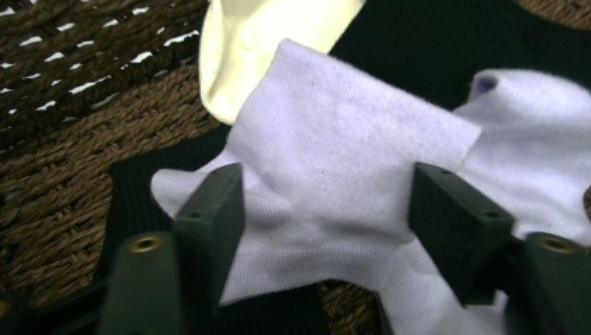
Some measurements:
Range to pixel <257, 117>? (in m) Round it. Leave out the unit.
0.10
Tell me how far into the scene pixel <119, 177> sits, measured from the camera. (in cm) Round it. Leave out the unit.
14
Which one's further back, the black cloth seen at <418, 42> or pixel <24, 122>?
pixel <24, 122>
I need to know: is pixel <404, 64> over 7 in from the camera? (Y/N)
N
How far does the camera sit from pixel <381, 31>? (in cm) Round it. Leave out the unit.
12
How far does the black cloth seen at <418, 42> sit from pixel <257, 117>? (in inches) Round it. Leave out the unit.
3
